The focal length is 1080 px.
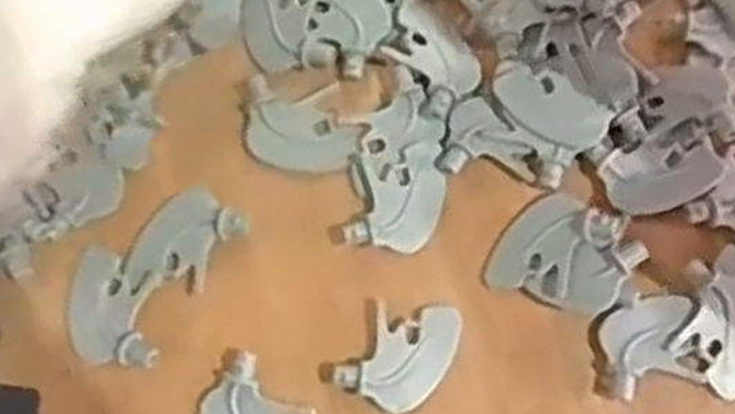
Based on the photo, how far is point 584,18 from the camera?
1.356ft

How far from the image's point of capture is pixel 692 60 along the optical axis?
41.1 centimetres

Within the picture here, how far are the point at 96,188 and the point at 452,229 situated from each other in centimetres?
13.3

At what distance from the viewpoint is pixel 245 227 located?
401 mm

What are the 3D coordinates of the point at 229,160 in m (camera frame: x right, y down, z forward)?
(-0.052, -0.017, 0.410)

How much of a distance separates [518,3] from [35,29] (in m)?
0.192

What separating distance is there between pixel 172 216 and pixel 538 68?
147 millimetres

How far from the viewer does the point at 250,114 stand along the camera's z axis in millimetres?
413

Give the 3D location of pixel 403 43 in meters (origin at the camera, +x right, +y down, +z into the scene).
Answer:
(0.014, -0.062, 0.415)

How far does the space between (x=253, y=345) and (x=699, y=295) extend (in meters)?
0.163

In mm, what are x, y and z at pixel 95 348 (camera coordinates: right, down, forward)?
(-99, 51, 396)

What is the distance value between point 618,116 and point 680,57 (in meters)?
0.039

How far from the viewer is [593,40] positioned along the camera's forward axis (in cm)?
41.2

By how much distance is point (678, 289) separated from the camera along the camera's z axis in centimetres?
39.4

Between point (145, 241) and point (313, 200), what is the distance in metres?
0.064

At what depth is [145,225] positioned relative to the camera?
0.406m

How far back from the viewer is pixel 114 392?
0.393m

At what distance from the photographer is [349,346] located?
0.392m
